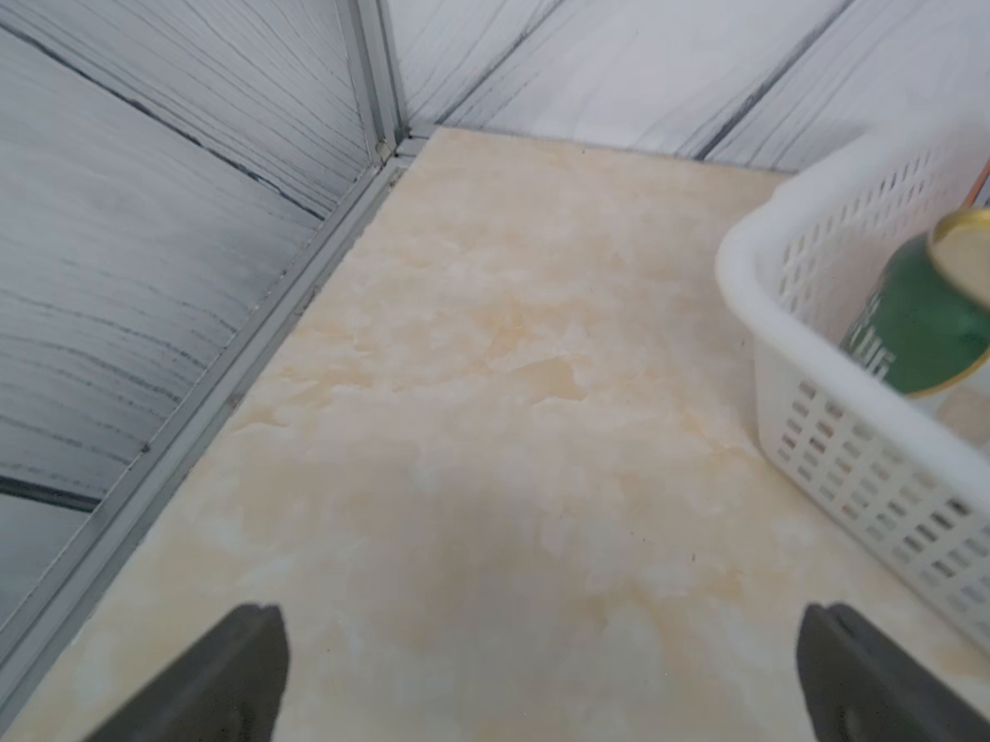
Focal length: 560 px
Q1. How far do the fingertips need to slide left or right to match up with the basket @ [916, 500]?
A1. 5.2 in right.

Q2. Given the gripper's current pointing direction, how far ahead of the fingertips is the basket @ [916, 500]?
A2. Roughly 2.9 in.

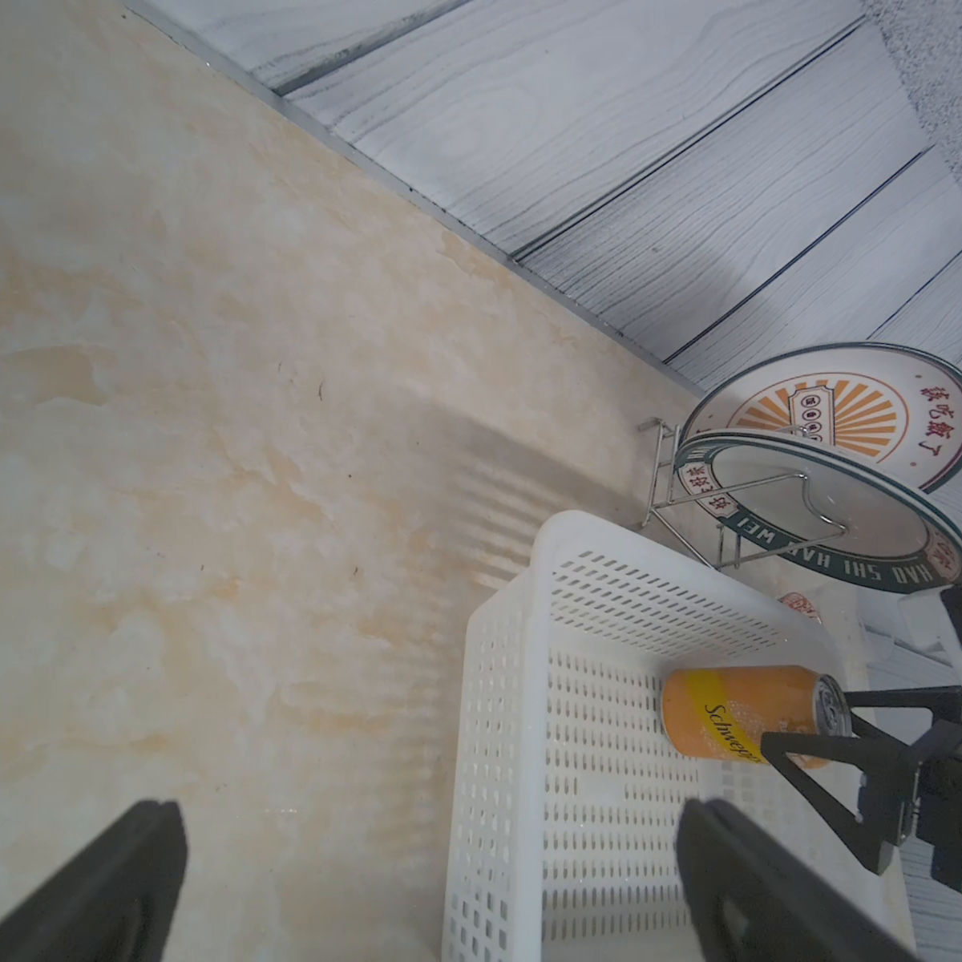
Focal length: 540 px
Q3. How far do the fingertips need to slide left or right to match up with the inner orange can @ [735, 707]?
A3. 9.0 in right.

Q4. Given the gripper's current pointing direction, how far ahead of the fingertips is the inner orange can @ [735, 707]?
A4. Roughly 8.6 in.

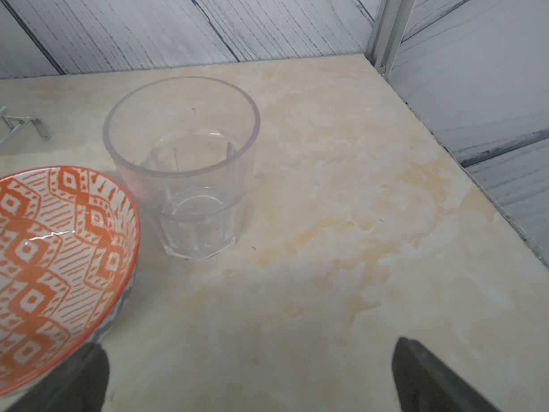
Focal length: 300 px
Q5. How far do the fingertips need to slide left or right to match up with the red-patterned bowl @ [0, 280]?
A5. 5.8 in left.

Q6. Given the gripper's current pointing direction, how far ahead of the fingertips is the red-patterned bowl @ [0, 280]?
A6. Roughly 2.6 in.

